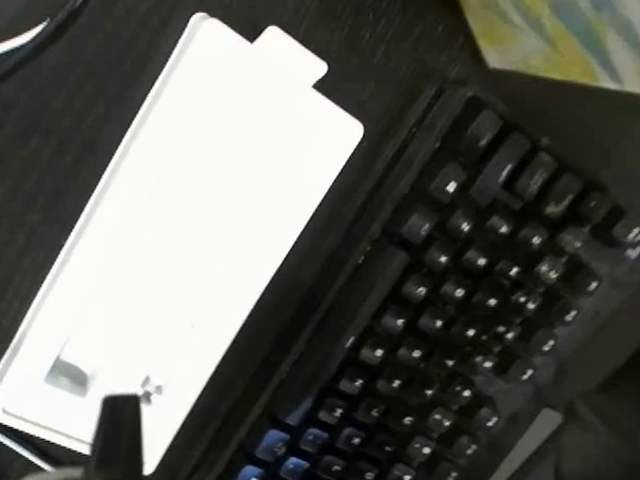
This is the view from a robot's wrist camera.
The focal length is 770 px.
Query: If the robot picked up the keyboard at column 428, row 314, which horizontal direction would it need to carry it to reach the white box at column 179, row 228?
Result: left
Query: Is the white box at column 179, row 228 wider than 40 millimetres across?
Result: yes
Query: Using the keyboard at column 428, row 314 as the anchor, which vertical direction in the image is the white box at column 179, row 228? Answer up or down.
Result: up
